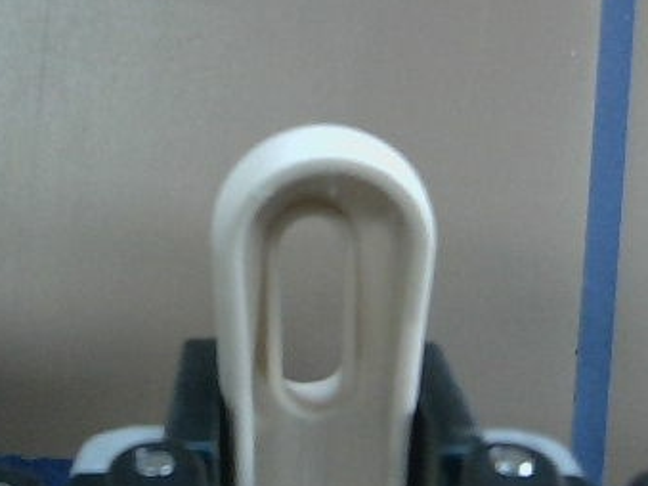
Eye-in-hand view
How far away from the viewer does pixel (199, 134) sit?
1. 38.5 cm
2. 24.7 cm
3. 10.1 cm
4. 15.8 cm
2.
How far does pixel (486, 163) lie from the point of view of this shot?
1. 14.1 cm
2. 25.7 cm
2.
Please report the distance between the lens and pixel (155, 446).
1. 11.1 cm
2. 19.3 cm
1.
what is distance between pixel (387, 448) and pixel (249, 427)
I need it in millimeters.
25 mm.
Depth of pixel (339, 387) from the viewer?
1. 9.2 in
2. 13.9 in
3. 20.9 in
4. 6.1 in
4.
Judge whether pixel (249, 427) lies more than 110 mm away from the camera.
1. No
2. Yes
2.
